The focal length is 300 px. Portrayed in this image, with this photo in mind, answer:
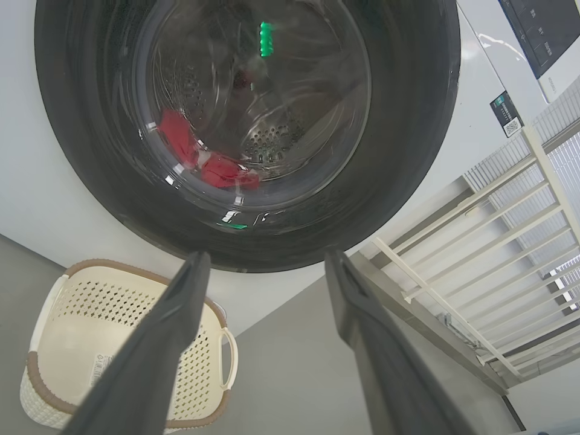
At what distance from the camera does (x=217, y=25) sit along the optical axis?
1.213 feet

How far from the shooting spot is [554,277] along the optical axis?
162.4 cm

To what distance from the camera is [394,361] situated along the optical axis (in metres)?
0.06

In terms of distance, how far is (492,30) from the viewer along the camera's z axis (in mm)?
353

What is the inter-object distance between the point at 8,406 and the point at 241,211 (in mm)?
416

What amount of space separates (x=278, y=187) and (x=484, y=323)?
1.96 metres

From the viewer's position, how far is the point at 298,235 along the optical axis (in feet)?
1.48

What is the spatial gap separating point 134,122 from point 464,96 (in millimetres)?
442

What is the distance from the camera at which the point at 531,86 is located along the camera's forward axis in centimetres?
39.5

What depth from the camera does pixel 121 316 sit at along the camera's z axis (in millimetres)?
522

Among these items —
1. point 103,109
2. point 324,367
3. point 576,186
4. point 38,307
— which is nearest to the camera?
point 103,109

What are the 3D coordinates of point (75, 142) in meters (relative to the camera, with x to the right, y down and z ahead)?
(-0.273, -0.096, 0.348)

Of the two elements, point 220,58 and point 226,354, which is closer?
point 220,58

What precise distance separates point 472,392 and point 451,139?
5.091ft

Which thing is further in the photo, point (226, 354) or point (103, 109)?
point (226, 354)

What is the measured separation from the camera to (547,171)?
1276 mm

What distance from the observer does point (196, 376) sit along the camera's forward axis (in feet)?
1.70

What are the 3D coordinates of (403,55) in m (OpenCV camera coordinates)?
(0.127, -0.180, 0.329)

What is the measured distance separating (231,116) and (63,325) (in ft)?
1.44

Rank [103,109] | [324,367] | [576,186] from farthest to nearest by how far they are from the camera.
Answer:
[576,186] → [324,367] → [103,109]

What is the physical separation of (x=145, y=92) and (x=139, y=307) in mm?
375

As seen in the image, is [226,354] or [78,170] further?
[226,354]

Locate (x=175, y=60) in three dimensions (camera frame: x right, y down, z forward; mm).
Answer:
(-163, -225, 399)
